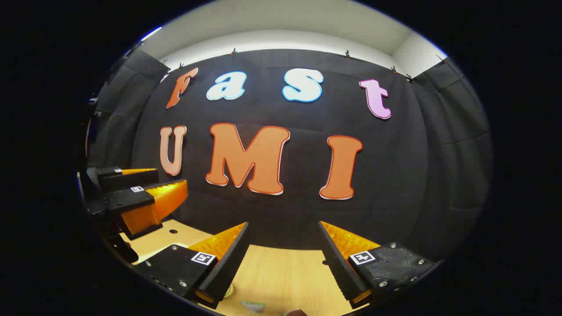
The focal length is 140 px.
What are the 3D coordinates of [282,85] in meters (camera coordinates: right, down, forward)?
(-0.006, -0.406, 0.566)

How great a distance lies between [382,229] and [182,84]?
1.536 meters

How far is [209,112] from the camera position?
0.573 m

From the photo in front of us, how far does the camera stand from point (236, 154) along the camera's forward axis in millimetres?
564

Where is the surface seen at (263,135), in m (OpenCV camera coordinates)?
(-0.081, -0.122, 0.556)

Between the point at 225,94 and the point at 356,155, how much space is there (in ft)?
2.255

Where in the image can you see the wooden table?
(281, 281)

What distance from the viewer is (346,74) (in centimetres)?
53.7

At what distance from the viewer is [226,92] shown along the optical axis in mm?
580

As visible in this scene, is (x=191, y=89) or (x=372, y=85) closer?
(x=372, y=85)

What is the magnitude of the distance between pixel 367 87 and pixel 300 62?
377mm

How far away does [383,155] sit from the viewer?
1.764ft

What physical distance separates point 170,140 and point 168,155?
0.317 feet

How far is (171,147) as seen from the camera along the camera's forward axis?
1.913 ft

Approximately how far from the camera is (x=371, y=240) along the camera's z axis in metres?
0.551

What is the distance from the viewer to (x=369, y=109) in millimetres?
532
